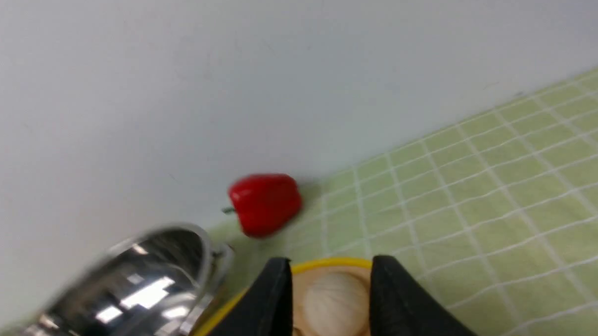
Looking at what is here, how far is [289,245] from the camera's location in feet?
1.84

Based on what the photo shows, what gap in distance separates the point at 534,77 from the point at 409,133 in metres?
0.16

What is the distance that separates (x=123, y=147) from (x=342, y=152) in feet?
0.96

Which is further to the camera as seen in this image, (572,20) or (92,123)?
(92,123)

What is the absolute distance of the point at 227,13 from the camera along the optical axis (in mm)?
526

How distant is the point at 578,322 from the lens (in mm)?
278

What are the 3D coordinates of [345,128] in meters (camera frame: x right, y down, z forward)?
(0.061, -0.052, 0.588)

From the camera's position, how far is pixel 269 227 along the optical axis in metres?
0.55

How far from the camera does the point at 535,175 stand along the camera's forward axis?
0.41 metres

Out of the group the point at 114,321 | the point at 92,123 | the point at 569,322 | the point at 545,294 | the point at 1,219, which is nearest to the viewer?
the point at 569,322

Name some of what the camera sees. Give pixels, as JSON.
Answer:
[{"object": "white bun", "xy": [335, 303]}]

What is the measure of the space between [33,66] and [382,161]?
45.1 centimetres

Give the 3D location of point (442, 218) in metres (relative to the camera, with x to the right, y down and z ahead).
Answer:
(0.141, 0.050, 0.438)

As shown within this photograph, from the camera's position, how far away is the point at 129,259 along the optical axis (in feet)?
1.64

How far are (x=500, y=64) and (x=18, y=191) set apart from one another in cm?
66.8

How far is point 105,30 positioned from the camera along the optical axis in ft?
1.76

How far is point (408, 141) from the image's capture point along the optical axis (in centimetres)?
59.3

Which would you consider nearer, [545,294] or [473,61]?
[545,294]
